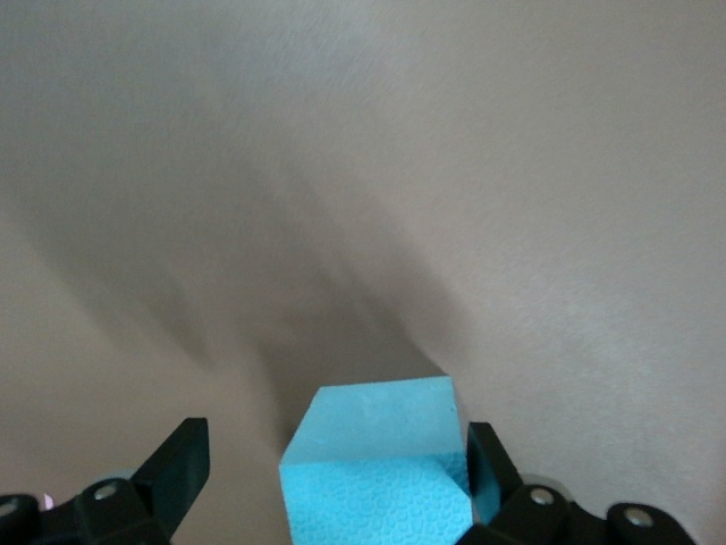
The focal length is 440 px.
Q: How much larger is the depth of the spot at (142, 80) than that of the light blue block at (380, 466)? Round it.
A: by 2 in
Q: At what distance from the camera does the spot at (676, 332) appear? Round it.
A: 7 in or so.
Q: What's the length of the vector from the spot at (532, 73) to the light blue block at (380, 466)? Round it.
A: I'd say 6 in.
